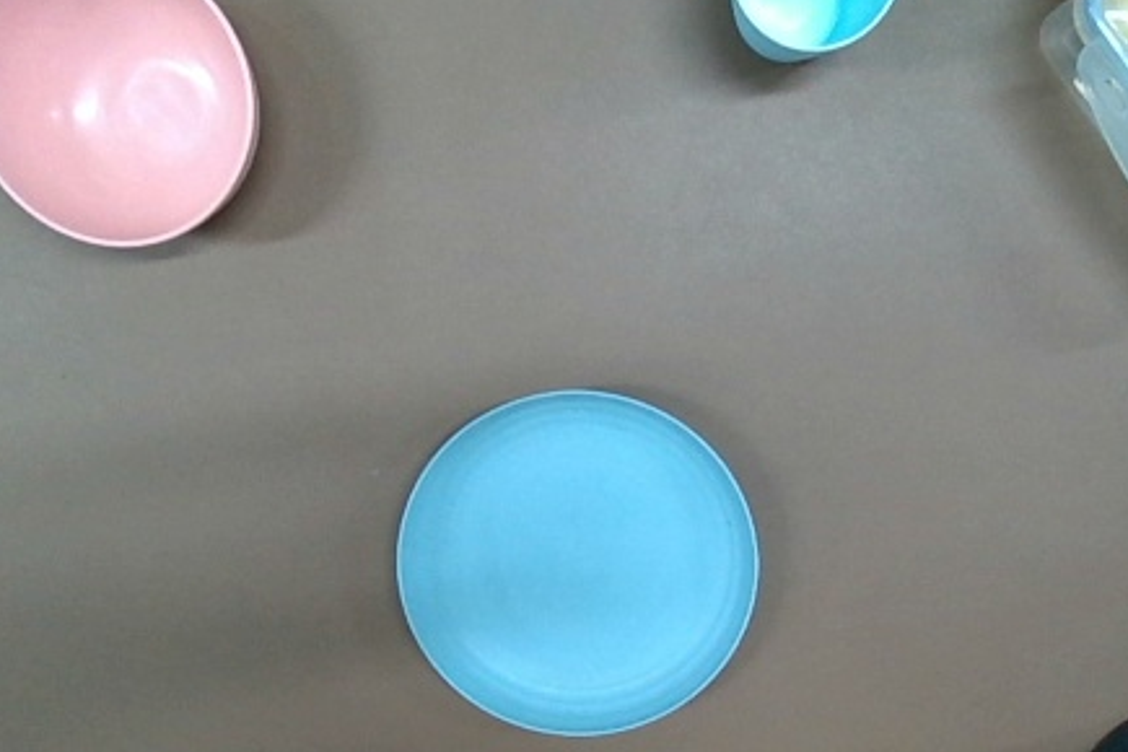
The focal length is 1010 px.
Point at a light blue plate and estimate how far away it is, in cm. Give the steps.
Pixel: (579, 564)
Endpoints: (452, 436), (703, 688)
Apparent size = √((703 - 452)² + (688 - 436)²) = 356 px
Real size ≈ 20.2 cm
Distance from the camera = focal length × real size / apparent size = 1010 × 20.2 / 356 = 57.3 cm
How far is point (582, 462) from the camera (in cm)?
56.6
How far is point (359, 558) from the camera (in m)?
0.58
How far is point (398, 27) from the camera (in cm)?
51.3
